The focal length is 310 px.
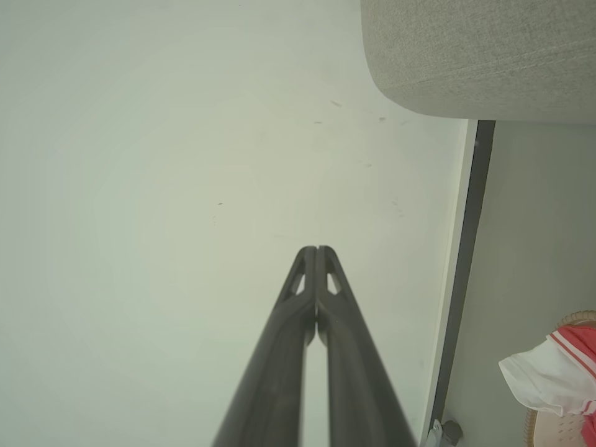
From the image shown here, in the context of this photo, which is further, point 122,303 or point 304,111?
point 122,303

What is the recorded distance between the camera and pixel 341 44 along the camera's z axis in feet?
1.86

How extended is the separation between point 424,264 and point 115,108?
735 mm

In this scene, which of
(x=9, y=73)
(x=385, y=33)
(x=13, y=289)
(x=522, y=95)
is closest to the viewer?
(x=522, y=95)

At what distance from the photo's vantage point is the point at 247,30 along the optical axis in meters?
0.56

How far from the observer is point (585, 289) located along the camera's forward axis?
43.4 cm

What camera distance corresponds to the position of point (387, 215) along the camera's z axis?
688 mm

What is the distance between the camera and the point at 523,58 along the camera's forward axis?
0.579ft

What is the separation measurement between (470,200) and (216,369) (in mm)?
794

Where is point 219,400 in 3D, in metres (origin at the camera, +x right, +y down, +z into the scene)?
(-0.233, 0.522, 0.877)

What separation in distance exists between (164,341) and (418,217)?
0.71 m

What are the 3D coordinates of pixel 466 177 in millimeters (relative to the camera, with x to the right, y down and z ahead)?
(373, -104, 650)

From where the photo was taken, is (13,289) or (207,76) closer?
(207,76)

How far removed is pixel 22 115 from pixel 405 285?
34.38 inches

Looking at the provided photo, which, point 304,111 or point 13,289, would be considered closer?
point 304,111

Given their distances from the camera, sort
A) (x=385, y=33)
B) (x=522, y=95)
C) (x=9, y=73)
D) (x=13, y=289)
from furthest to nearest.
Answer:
(x=13, y=289), (x=9, y=73), (x=385, y=33), (x=522, y=95)

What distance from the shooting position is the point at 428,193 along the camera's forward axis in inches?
26.41

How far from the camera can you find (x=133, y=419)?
2.928 ft

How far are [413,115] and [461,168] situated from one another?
0.538ft

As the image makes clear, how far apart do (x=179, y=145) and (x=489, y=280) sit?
74.3 centimetres

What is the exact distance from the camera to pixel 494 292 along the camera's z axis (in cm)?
65.8

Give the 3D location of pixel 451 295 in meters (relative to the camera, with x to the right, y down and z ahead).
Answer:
(0.403, 0.189, 0.757)

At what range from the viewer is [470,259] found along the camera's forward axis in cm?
72.7
